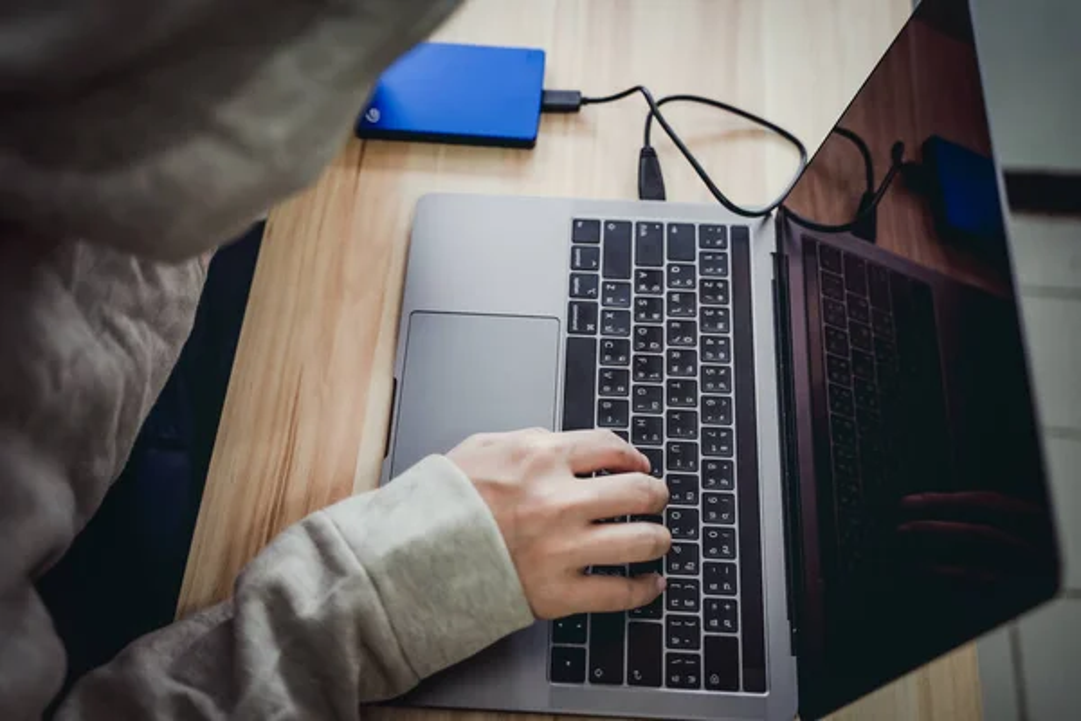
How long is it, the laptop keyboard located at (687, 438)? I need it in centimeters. About 27.1 cm, I think.
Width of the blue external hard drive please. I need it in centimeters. Around 6.3 cm, I'd say.
